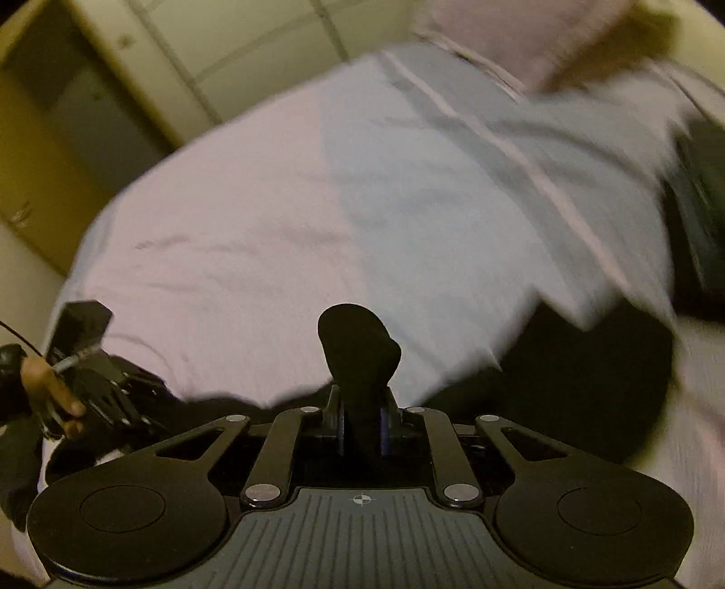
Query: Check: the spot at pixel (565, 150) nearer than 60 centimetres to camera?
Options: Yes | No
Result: Yes
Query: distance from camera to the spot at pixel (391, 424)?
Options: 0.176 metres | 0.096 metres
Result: 0.096 metres
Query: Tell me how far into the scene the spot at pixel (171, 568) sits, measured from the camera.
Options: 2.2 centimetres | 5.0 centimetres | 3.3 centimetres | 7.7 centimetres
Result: 3.3 centimetres
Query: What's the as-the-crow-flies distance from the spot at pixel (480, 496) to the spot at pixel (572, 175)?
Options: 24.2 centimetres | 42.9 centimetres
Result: 42.9 centimetres
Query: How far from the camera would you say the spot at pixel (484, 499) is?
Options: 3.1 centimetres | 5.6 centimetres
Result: 5.6 centimetres
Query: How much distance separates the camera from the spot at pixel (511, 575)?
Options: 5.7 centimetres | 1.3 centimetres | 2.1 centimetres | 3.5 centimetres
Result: 3.5 centimetres
